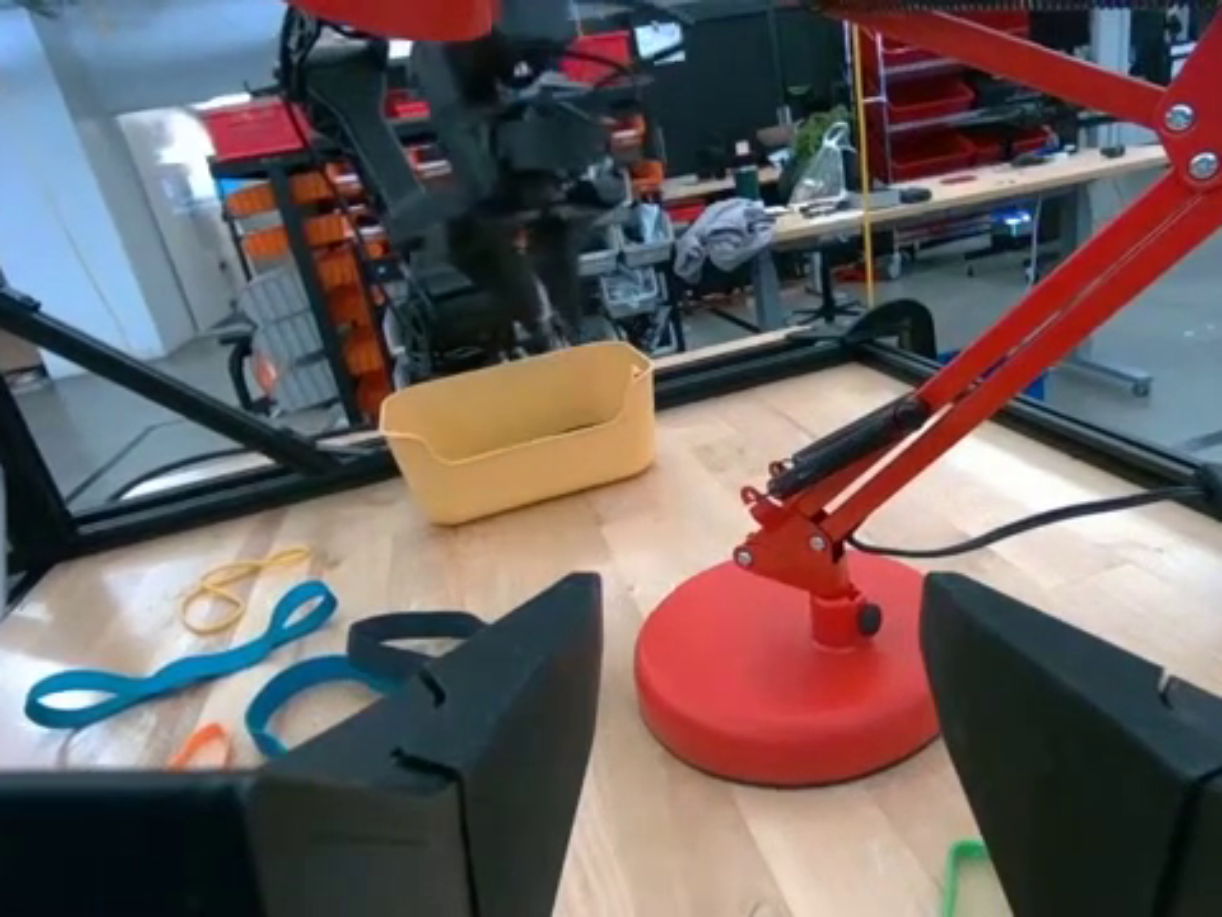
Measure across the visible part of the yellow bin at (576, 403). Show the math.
Physical size ~ 18.3 cm
Opposite edges: (397, 464), (654, 399)
Apparent size = sqrt((654 - 397)**2 + (464 - 399)**2) = 265 px
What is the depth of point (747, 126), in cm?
343.9
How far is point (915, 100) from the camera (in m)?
3.882
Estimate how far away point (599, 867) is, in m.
0.295
